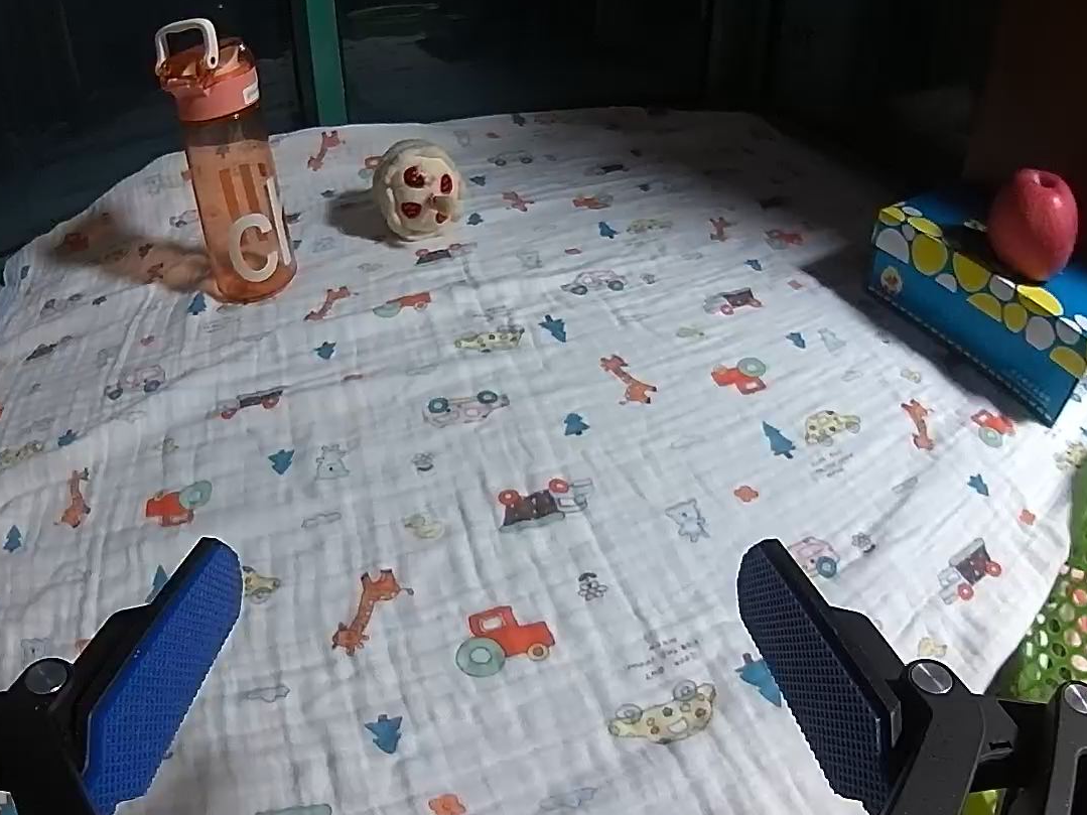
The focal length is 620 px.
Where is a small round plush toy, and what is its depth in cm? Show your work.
Position in the image: (415, 180)
Edges: (379, 206), (454, 168)
Apparent size = sqrt((454 - 379)**2 + (206 - 168)**2) = 84 px
Physical size ~ 7.5 cm
Distance = focal length * physical size / apparent size = 620 * 7.5 / 84 = 55.4 cm
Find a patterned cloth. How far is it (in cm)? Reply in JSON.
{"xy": [488, 753], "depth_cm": 22.6}
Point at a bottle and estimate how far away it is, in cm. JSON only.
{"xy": [214, 85], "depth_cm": 37.4}
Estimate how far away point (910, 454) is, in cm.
33.8
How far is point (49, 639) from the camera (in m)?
0.253
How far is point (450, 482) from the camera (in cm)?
34.5
